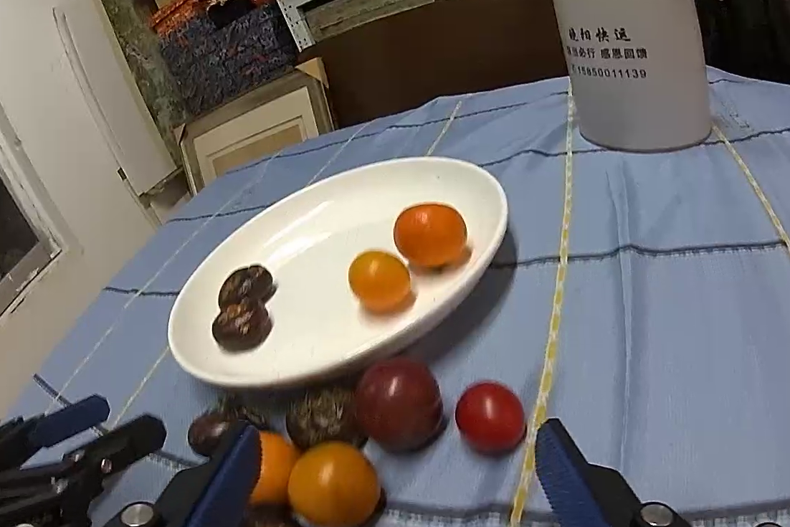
### Would the white thermos jug lead if the white thermos jug and the red cherry tomato @ (489, 417) got reeled in toward the camera together?
(1) yes (2) no
(2)

### Would denying that the red cherry tomato @ (489, 417) is to the right of the white thermos jug be a mistake?
(1) yes (2) no
(2)

### Which way should I push the white thermos jug to get it farther from the red cherry tomato @ (489, 417): left or right, from the camera's view?
(1) right (2) left
(1)

